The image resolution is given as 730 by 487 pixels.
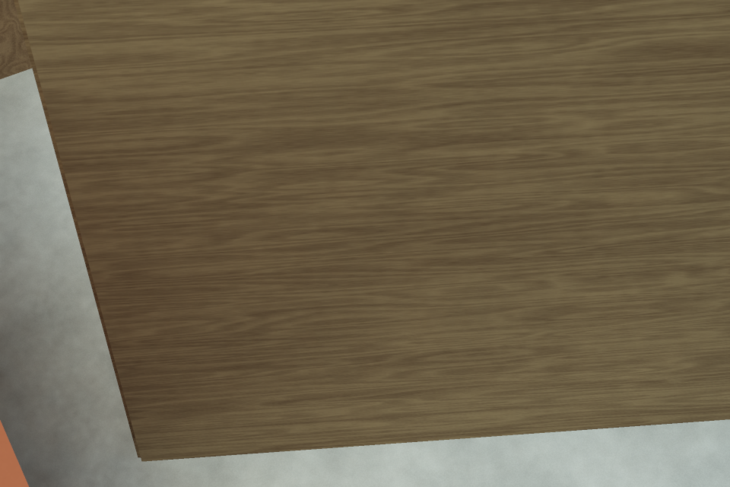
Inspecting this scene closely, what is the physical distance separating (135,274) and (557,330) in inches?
11.02

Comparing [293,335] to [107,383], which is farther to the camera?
[107,383]

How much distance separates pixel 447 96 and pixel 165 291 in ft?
0.737

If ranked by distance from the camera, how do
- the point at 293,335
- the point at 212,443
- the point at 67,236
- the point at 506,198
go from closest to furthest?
the point at 506,198 → the point at 293,335 → the point at 212,443 → the point at 67,236

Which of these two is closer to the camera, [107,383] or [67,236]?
[107,383]

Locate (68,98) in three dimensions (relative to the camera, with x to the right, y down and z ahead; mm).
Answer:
(-151, -74, 660)

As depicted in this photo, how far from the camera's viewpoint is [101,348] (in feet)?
3.313

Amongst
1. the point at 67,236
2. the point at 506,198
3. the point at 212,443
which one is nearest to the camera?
the point at 506,198

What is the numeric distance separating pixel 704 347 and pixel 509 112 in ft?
0.942

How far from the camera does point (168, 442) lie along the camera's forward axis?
0.929 meters

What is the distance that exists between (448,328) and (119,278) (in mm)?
215

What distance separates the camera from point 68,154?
692mm

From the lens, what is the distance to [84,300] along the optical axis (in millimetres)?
1038

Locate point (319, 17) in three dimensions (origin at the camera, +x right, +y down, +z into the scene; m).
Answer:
(-0.022, -0.110, 0.632)

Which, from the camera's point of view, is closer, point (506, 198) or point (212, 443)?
point (506, 198)

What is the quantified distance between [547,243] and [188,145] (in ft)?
0.754

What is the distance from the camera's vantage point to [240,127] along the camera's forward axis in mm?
686

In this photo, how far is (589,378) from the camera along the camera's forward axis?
0.909 m

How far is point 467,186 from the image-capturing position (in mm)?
739

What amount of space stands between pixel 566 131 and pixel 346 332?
21.6 centimetres

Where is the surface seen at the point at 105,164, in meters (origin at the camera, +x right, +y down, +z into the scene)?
(-0.140, -0.042, 0.700)

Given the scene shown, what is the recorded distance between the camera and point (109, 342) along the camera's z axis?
0.834 m

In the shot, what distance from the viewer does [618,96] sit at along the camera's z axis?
0.691 m
